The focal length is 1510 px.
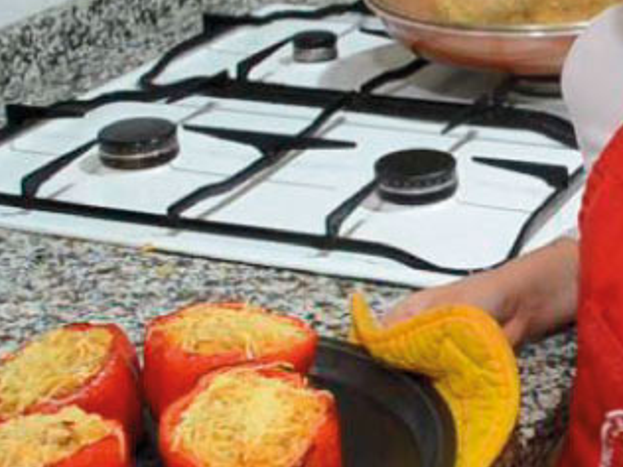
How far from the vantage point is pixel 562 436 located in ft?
3.13

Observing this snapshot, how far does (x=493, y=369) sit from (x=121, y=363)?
21cm

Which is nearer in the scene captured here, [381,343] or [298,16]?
[381,343]

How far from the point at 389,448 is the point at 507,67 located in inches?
24.9

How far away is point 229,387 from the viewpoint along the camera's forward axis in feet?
2.57

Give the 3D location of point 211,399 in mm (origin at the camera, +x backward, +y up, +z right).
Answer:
(-779, -83, -49)

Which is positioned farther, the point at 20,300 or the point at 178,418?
the point at 20,300

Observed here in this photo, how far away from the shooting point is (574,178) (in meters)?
1.19

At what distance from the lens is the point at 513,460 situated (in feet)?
2.81

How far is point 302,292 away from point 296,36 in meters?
0.59

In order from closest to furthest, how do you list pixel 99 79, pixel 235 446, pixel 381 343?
pixel 235 446, pixel 381 343, pixel 99 79

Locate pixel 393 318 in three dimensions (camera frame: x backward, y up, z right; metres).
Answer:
(-0.94, -0.05, 0.05)

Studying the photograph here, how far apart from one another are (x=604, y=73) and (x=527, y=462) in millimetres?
278

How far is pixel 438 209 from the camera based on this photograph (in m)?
1.16

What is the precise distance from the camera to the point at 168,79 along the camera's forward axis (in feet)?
4.97

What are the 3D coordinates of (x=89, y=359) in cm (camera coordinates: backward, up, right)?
(-82, -7, -12)

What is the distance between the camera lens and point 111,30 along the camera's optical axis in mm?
1610

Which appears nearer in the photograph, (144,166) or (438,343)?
(438,343)

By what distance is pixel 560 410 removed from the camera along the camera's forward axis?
3.06 feet

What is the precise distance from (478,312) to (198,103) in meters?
0.63

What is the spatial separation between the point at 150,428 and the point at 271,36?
0.83m

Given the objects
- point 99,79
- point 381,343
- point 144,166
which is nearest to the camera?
point 381,343

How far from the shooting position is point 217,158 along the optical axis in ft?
4.24
